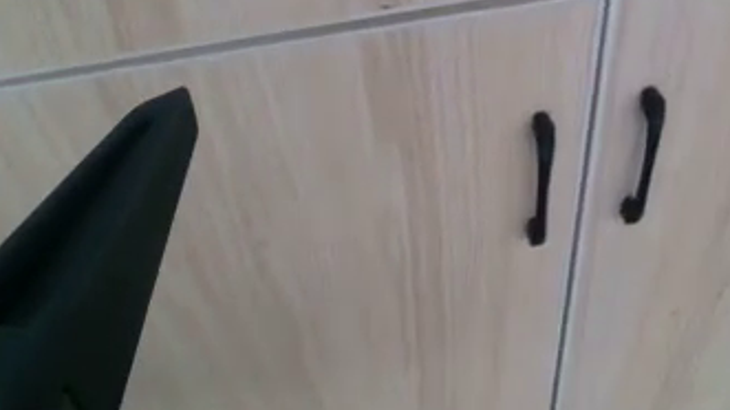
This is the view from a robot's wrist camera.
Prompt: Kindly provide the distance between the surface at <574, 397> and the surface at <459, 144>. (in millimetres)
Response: Roughly 468 mm.

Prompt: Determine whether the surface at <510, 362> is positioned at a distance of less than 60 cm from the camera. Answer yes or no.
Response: No.

